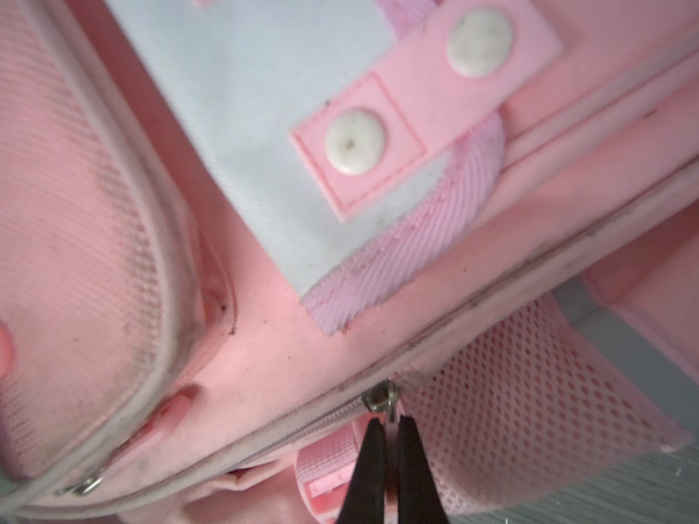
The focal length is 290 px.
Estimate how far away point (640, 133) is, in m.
0.061
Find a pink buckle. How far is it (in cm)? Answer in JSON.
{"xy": [426, 104], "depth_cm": 5.7}
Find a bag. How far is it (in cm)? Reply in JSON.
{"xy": [595, 190], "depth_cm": 6.5}
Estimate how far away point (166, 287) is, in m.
0.063
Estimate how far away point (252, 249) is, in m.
0.075
